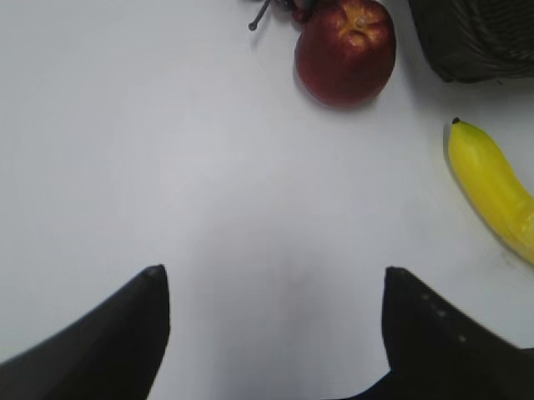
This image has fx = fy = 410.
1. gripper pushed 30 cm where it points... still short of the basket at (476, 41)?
no
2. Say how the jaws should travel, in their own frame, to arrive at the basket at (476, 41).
13.1 cm right / 6.8 cm up / 18.4 cm forward
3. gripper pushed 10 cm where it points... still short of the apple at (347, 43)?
yes
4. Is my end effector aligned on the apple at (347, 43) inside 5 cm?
no
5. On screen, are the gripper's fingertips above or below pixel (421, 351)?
above
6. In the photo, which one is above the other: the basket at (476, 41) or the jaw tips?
the basket at (476, 41)
